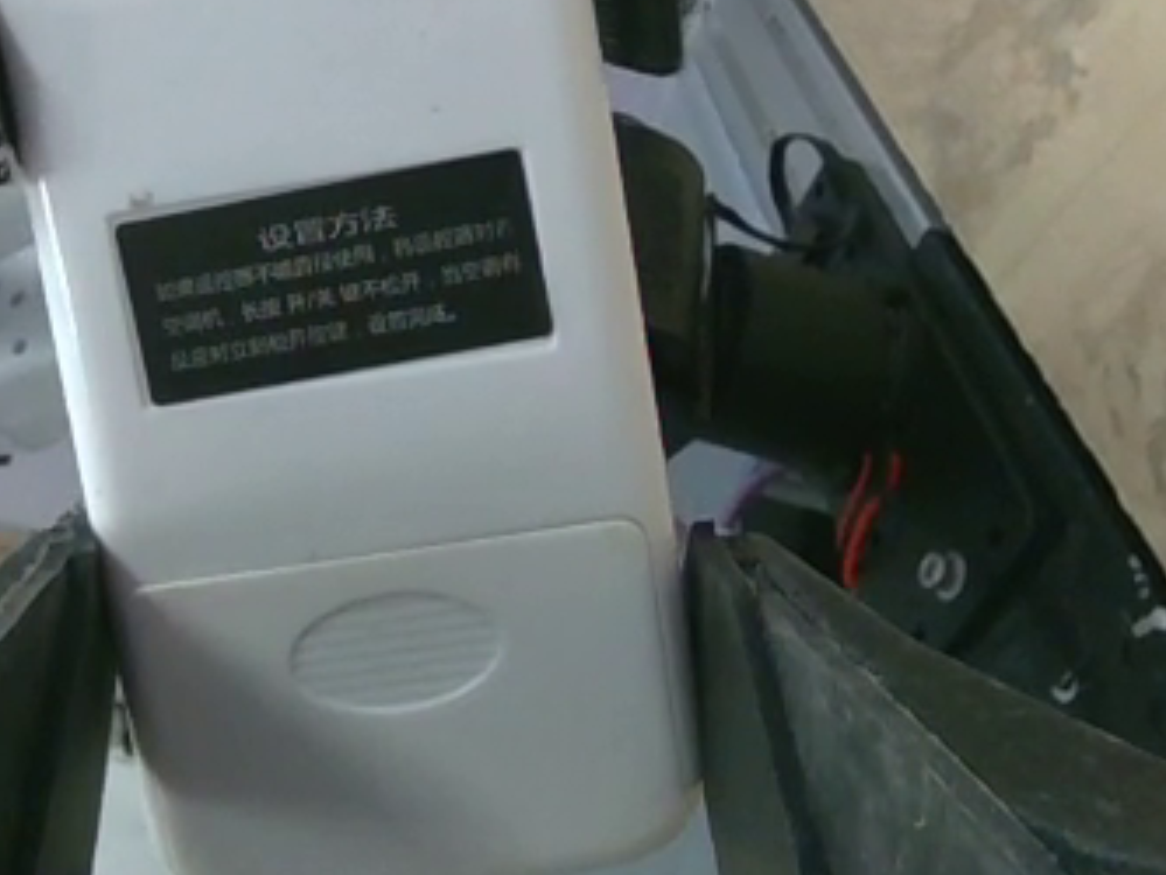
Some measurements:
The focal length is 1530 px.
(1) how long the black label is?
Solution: around 4 centimetres
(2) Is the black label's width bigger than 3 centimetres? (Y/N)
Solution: N
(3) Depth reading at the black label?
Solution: around 13 centimetres
